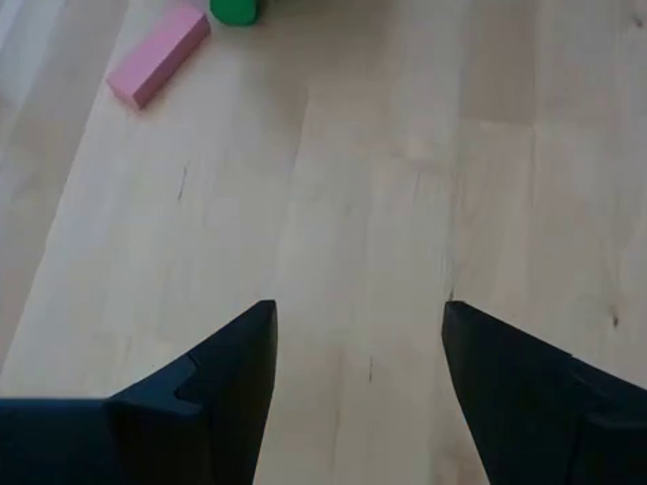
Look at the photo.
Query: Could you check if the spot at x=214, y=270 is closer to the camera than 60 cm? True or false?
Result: true
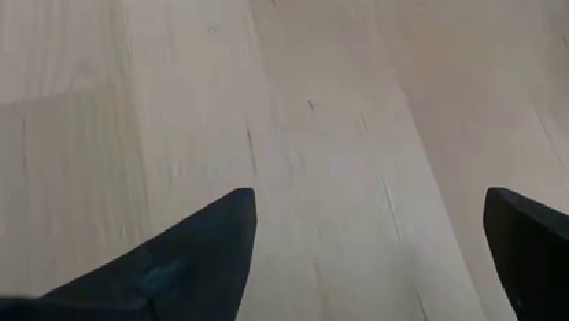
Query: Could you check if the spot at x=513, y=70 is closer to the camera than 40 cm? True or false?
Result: true
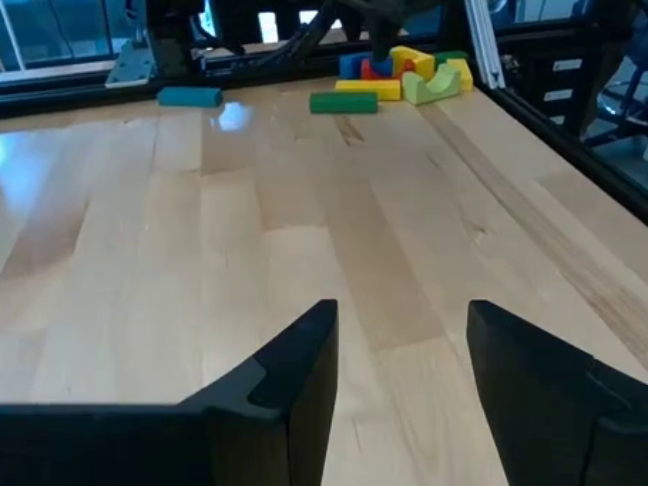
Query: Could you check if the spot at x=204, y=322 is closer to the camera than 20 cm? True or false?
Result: false
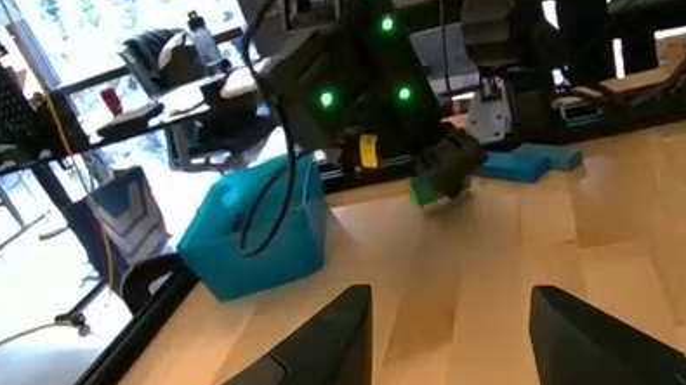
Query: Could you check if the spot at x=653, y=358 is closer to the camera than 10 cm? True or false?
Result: true
